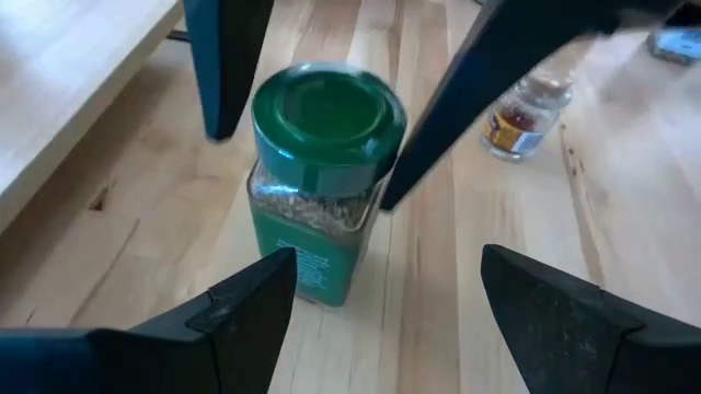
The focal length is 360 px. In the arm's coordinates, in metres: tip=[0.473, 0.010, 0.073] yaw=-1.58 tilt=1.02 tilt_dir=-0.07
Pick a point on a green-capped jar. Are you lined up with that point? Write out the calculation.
Green-capped jar: at (330, 116)
Going straight down, the gripper lands at: (357, 338)
Gap right in the picture ≈ -0.020 m
Gap up in the picture ≈ 0.025 m
Picture right, in the arm's axes = (cos(yaw), sin(yaw)) = (cos(-1.58), sin(-1.58)) = (-0.009, -1.000)
Picture up, in the arm's axes = (-sin(yaw), cos(yaw)) = (1.000, -0.009)
Move = gap right · picture right + gap up · picture up = -0.020 · (-0.009, -1.000) + 0.025 · (1.000, -0.009) = (0.025, 0.020) m
New position = tip + move = (0.473, 0.010) + (0.025, 0.020) = (0.498, 0.030) m
Distance to move = √(0.025² + 0.020²) = 0.032 m
Lined up (within 0.02 m)? 0.032 ≥ 0.02, so no
